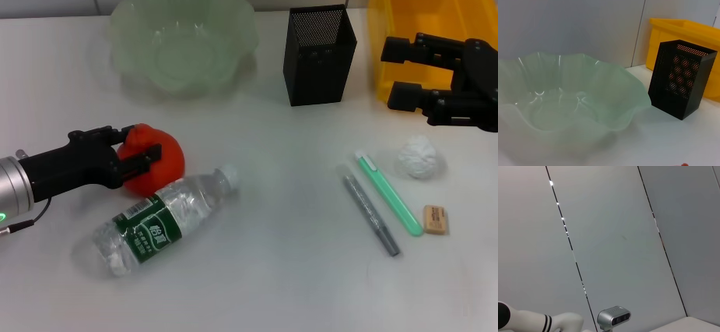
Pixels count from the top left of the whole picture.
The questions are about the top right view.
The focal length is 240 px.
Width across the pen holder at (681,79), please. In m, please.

0.093

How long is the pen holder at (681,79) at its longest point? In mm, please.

132

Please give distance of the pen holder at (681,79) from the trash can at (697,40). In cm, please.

13.3

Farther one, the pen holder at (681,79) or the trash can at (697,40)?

trash can

